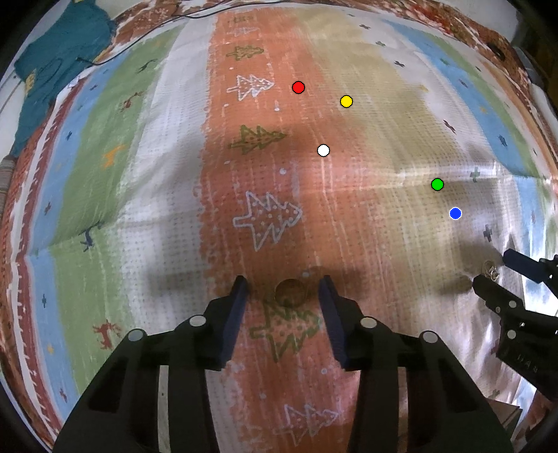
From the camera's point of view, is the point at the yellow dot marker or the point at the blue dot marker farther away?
the point at the yellow dot marker
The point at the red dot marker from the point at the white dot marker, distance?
about 7.7 cm
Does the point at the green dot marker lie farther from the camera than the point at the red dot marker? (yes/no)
no
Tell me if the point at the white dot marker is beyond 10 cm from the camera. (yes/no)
yes
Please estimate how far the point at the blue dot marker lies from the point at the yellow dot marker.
about 13.1 cm
